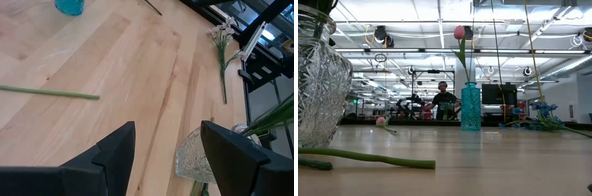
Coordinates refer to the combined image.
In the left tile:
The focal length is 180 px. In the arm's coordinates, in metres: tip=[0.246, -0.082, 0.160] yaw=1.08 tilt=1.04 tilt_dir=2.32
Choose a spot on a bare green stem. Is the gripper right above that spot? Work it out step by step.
Bare green stem: pixel (38, 91)
Where the gripper would land: (95, 178)
Gap right in the image: about -0.104 m
Gap up in the image: about 0.108 m
Image right, in the arm's axes = (cos(yaw), sin(yaw)) = (cos(1.08), sin(1.08)) = (0.471, 0.882)
Image up, in the arm's axes = (-sin(yaw), cos(yaw)) = (-0.882, 0.471)
Move = gap right * image right + gap up * image up = -0.104 * (0.471, 0.882) + 0.108 * (-0.882, 0.471) = (-0.144, -0.041) m
Target = tip + move = (0.246, -0.082) + (-0.144, -0.041) = (0.102, -0.123) m
Length of the move = sqrt((-0.144)^2 + (-0.041)^2) = 0.150 m
Lined up (within 0.02 m)? 0.150 >= 0.02, so no
